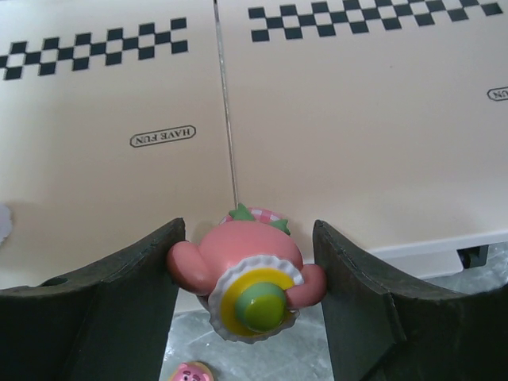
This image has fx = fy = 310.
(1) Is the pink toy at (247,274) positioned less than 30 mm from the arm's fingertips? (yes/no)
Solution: No.
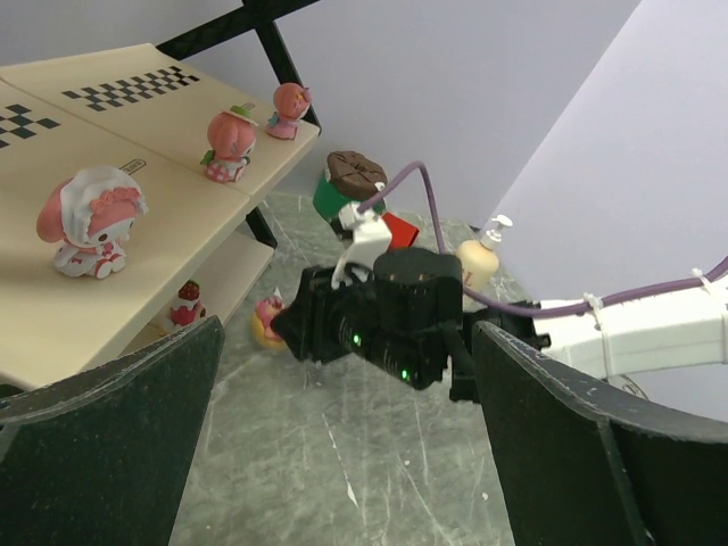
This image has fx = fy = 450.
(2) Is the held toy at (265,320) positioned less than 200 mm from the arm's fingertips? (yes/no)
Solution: No.
